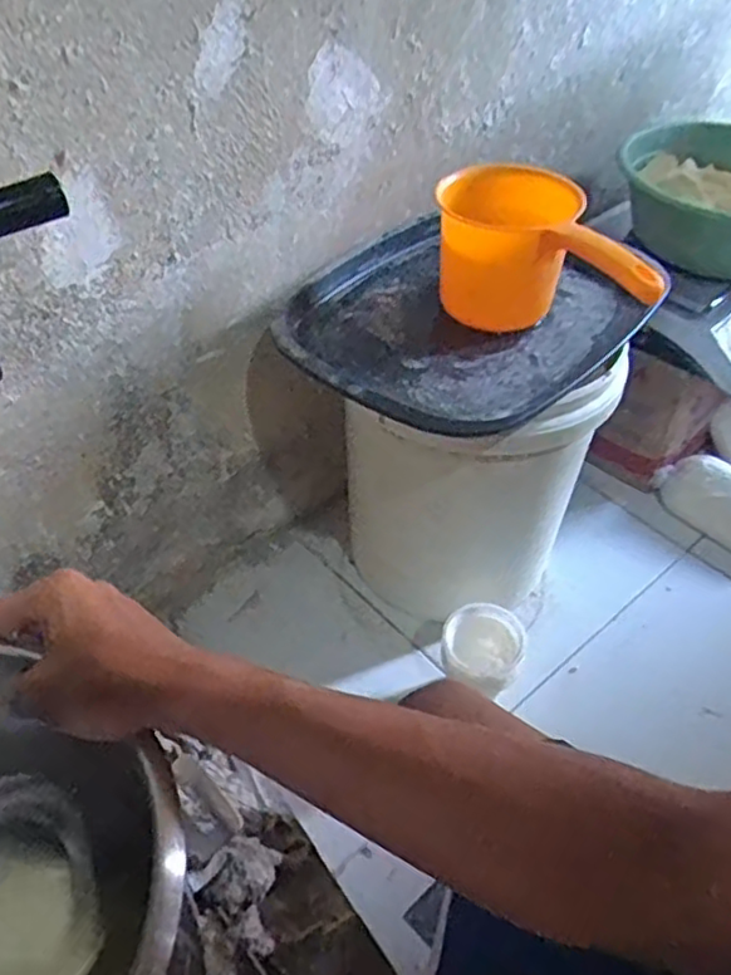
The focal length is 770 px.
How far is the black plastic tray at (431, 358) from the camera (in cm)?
77.8
